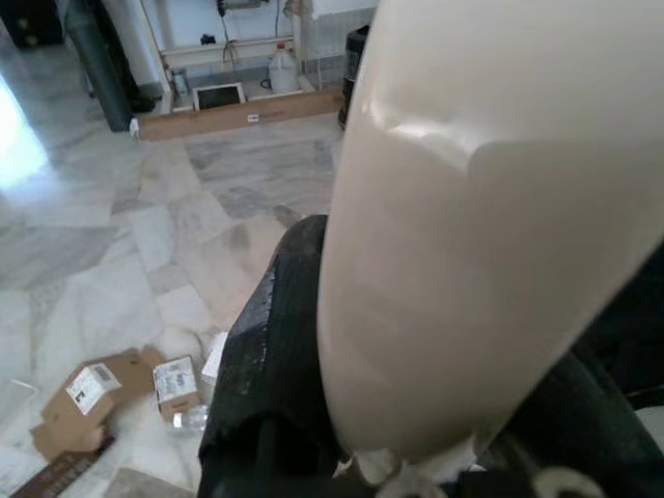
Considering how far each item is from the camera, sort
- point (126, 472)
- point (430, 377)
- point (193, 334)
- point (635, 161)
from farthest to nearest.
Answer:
point (193, 334) → point (126, 472) → point (430, 377) → point (635, 161)

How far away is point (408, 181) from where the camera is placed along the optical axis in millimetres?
60

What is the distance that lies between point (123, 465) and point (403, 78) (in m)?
0.95

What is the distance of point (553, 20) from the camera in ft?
0.16

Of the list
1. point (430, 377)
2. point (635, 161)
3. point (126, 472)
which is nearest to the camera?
point (635, 161)

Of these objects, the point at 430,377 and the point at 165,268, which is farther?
the point at 165,268

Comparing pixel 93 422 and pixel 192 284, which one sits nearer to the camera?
pixel 93 422

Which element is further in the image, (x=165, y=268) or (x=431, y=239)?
(x=165, y=268)

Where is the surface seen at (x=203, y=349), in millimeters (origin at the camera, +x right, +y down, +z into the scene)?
(-304, 248, 987)

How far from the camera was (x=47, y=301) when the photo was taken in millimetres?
1139

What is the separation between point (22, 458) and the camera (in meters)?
0.82

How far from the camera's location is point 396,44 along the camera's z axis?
0.06 metres

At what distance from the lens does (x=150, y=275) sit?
119.1cm

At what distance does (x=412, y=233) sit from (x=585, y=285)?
27 millimetres

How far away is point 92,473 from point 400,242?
37.90 inches

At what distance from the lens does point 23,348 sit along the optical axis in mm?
1020

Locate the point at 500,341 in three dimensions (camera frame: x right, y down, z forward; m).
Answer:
(0.026, 0.015, 0.066)

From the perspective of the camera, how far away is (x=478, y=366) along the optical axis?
69 millimetres

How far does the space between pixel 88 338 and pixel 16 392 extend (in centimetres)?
17.2

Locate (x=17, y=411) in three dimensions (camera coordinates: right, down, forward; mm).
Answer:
(-675, 358, 895)

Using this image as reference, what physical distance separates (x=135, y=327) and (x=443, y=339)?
1125mm

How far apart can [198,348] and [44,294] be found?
52.5 centimetres

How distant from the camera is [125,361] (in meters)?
0.95
